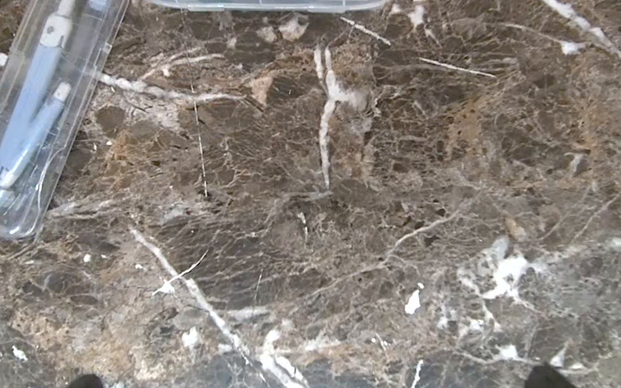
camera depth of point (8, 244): 23.3 centimetres
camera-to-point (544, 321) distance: 20.8 centimetres
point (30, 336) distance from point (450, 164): 23.2 centimetres
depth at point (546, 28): 21.3 centimetres
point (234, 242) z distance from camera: 22.2 centimetres
